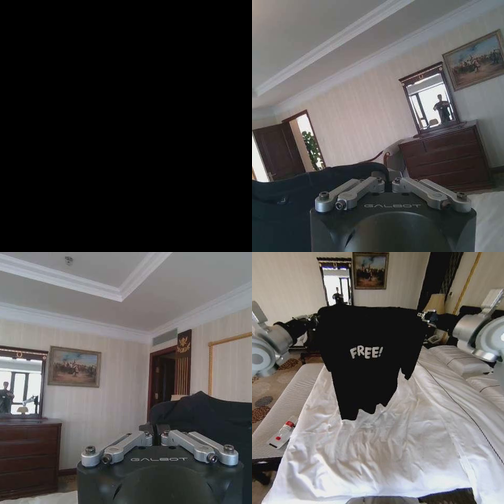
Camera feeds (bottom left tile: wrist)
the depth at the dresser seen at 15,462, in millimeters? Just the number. 2528
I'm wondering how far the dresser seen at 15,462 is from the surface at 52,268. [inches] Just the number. 88.3
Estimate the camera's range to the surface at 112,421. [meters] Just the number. 3.525
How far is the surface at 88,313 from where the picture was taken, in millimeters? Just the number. 3122
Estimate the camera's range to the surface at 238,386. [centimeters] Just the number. 206.3
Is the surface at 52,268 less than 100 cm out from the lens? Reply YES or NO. NO.
